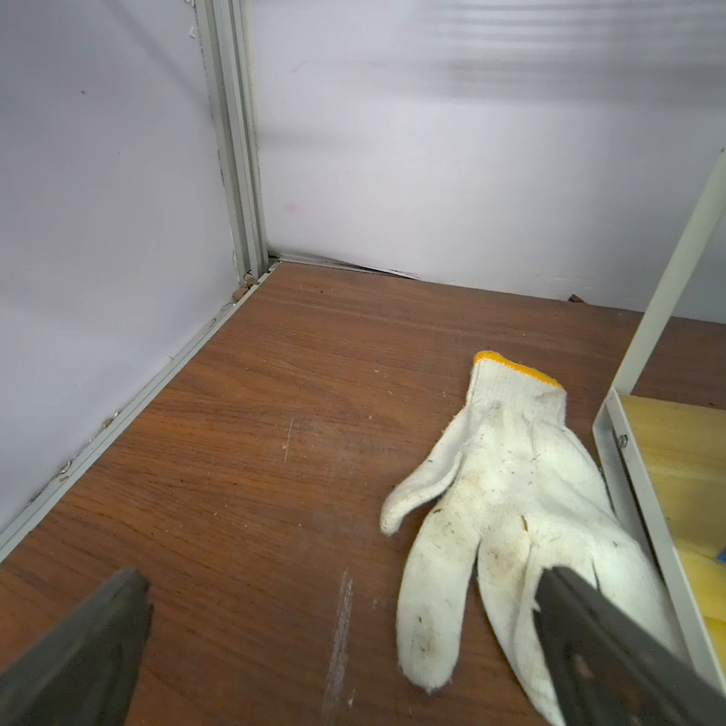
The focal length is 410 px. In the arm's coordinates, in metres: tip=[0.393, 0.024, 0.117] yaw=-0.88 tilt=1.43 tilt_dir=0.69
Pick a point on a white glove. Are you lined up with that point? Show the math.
White glove: pixel (526, 507)
Going straight down, the gripper lands: below the image
Error right in the image ≈ 0.098 m
Error up in the image ≈ 0.080 m
Image right, in the arm's axes = (cos(yaw), sin(yaw)) = (cos(-0.88), sin(-0.88)) = (0.637, -0.771)
Image up, in the arm's axes = (-sin(yaw), cos(yaw)) = (0.771, 0.637)
Move = error right × image right + error up × image up = 0.098 × (0.637, -0.771) + 0.080 × (0.771, 0.637) = (0.124, -0.025) m
Target = tip + move = (0.393, 0.024) + (0.124, -0.025) = (0.517, -0.001) m
Length of the move = √(0.124² + (-0.025)²) = 0.126 m
Lined up (within 0.02 m)? 0.126 ≥ 0.02, so no
